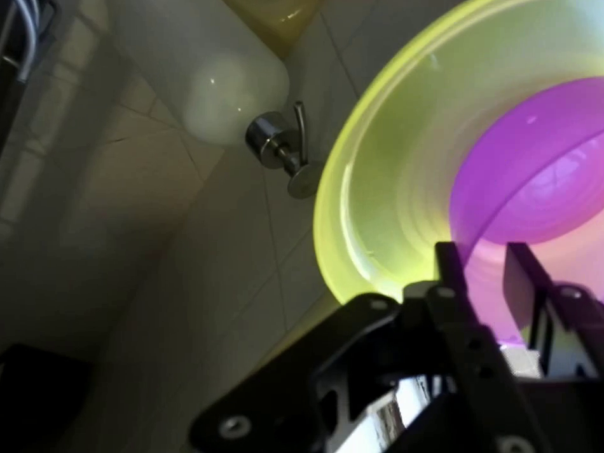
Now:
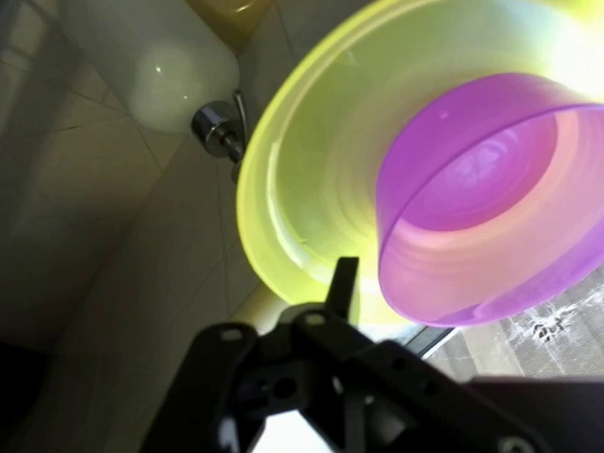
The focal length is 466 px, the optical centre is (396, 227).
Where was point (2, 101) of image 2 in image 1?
[53, 115]
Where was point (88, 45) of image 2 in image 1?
[141, 58]
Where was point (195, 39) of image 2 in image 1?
[248, 49]
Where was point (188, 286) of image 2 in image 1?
[238, 297]
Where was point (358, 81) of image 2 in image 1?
[440, 87]
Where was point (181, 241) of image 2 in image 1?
[228, 252]
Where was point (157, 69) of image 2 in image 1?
[212, 81]
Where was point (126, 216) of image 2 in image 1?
[168, 227]
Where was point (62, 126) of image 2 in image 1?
[110, 139]
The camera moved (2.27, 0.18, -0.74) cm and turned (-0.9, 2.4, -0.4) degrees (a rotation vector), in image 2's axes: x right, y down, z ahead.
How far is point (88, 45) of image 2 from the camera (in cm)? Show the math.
In image 1: (141, 58)
Lens distortion: small
Without the rotation = (141, 58) rotated by (0.9, -2.4, 0.4) degrees = (115, 44)
Shift in x = 115 - 88 = 27 px
Pixels from centre = 115 - 396 = -281 px
Depth = (focal length * move right - pixels from centre * move ahead) / shift = (466 * 2.27 - (-281) * (-0.74)) / 27 = (1057.82 - 207.94) / 27 = 849.88 / 27 = 31.5 cm
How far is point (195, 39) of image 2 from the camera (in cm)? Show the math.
In image 1: (248, 49)
Lens distortion: small
Without the rotation = (248, 49) rotated by (0.9, -2.4, 0.4) degrees = (227, 37)
Shift in x = 227 - 195 = 32 px
Pixels from centre = 227 - 396 = -169 px
Depth = (focal length * move right - pixels from centre * move ahead) / shift = (466 * 2.27 - (-169) * (-0.74)) / 32 = (1057.82 - 125.06) / 32 = 932.76 / 32 = 29.1 cm
